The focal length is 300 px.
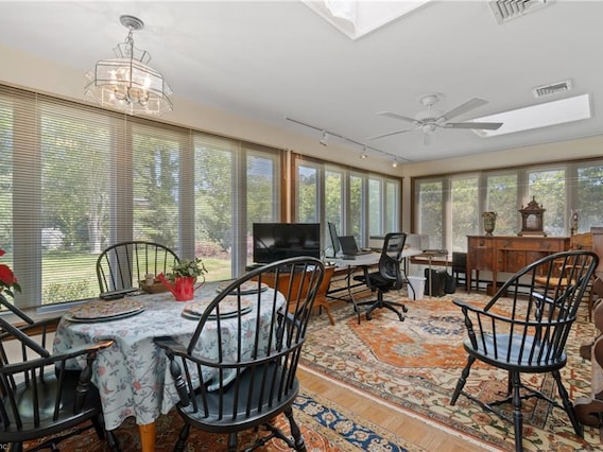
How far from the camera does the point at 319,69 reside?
2549mm

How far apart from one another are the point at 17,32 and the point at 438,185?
6.12 metres

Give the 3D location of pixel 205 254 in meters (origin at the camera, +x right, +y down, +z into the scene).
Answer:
(-1.07, 0.31, 3.44)

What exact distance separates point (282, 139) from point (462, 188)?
367 centimetres

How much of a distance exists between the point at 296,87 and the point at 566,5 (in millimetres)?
1984

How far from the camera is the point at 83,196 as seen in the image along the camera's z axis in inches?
105

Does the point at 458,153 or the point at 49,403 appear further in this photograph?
the point at 458,153

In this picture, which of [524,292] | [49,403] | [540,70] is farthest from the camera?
[524,292]

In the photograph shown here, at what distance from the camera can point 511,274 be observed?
5074mm

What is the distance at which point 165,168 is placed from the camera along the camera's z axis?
3.16 metres

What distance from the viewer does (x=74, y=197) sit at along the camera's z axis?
8.64ft

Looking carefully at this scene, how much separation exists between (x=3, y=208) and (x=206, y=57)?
73.7 inches

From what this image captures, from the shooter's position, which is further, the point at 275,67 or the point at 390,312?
the point at 390,312

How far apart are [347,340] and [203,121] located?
282 centimetres

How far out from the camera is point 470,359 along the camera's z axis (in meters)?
1.87

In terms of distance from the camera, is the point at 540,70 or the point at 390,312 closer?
the point at 540,70

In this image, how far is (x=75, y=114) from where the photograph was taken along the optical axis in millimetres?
2649

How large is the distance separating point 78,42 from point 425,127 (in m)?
3.10

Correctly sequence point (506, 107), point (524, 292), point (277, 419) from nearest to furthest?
point (277, 419) < point (506, 107) < point (524, 292)

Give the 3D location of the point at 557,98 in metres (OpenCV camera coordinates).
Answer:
(2.62, -1.30, 3.02)

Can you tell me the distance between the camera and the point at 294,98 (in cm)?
316

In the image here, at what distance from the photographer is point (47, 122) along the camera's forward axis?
2507 mm

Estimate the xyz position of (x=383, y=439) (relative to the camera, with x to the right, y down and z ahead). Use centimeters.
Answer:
(46, 119, 167)
